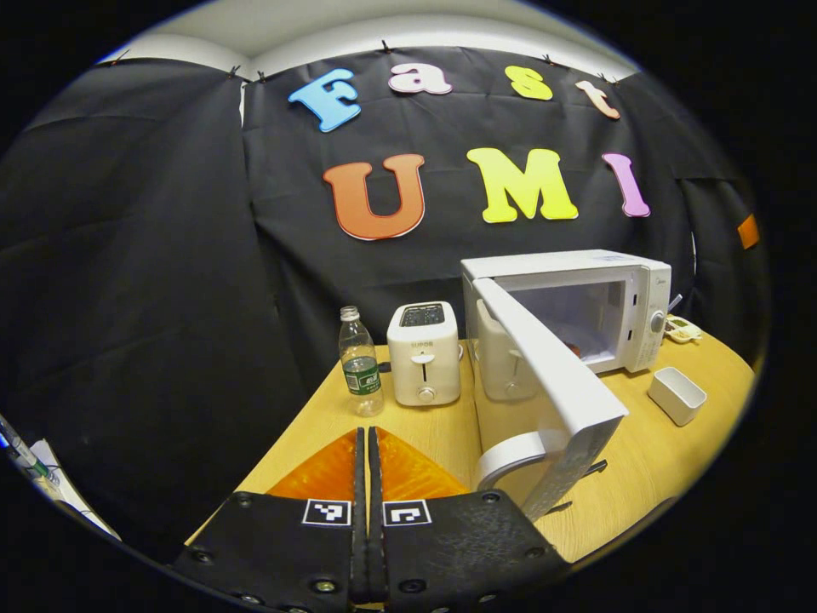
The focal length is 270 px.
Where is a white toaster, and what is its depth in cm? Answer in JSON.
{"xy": [422, 333], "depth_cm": 42.8}
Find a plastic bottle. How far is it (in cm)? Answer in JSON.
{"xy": [354, 339], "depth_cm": 41.7}
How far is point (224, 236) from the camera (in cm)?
65.1
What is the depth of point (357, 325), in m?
0.421
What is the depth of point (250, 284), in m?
0.727
